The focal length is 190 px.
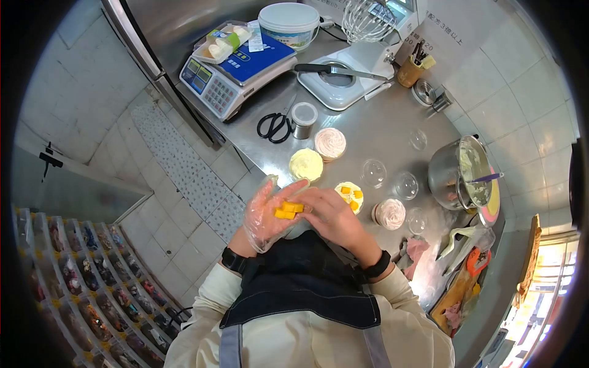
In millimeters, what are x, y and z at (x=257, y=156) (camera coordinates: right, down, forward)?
(-123, -83, 547)

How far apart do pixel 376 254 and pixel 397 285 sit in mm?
90

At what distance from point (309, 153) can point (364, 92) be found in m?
0.351

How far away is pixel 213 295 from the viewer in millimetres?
296

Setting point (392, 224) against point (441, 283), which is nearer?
point (392, 224)

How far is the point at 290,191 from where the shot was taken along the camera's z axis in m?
0.369

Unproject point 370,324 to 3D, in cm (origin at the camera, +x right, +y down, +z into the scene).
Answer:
(8.9, 17.3, 17.4)

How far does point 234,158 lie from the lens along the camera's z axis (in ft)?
4.357

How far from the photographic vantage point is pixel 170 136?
1.276 meters

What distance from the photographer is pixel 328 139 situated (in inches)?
18.50

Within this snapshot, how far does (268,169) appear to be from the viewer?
0.543 meters

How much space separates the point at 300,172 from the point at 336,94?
0.329 meters

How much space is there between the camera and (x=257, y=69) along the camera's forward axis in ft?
1.497

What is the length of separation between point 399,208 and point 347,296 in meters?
0.330

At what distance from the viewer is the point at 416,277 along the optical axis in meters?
0.519

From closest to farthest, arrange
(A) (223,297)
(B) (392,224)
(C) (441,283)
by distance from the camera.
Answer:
(A) (223,297) < (B) (392,224) < (C) (441,283)

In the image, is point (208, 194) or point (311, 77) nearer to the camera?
point (311, 77)

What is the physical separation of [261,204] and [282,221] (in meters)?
0.062

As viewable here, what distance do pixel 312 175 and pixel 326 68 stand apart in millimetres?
382

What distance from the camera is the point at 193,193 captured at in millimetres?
1228

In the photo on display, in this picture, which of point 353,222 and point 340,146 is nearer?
point 353,222

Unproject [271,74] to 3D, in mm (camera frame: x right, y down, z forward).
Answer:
(-83, -343, 507)

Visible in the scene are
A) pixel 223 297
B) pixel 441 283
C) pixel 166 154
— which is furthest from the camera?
pixel 166 154
